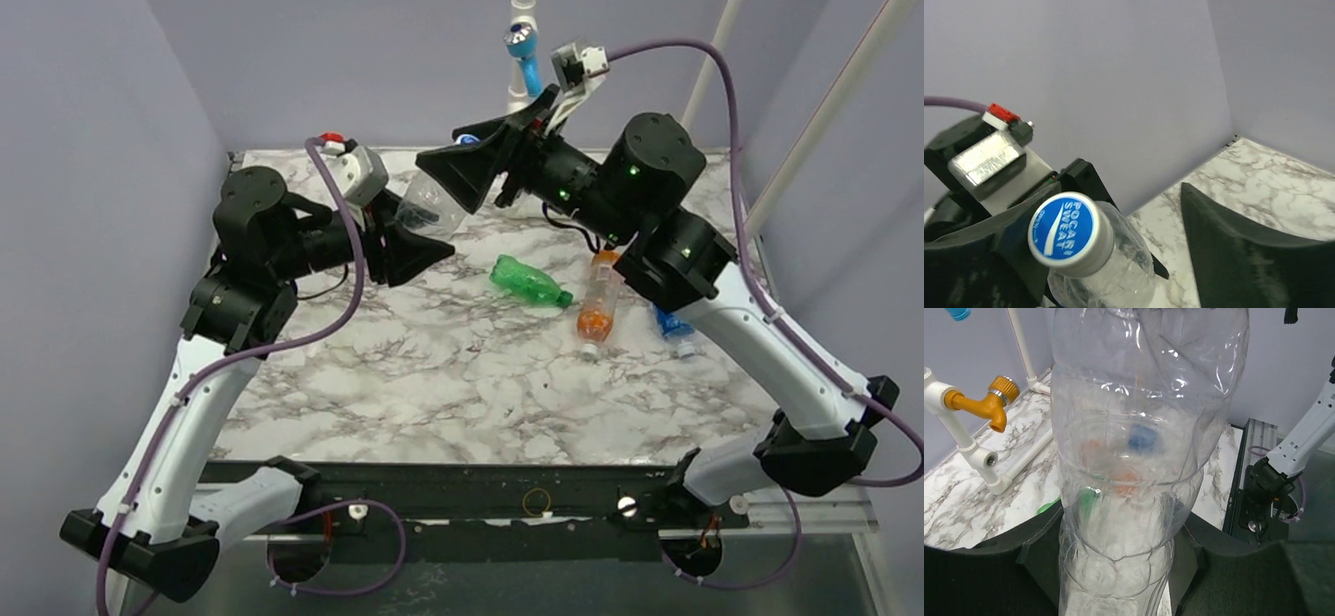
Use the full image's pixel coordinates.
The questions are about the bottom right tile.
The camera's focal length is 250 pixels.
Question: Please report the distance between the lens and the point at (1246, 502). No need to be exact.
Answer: Approximately 25 in

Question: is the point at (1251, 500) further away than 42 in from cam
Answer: No

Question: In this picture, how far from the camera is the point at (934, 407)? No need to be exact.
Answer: Approximately 14 in

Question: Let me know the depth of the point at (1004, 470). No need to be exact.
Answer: Approximately 25 in

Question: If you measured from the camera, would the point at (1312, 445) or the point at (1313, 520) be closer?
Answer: The point at (1312, 445)

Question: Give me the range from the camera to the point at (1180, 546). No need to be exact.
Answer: Approximately 4 in

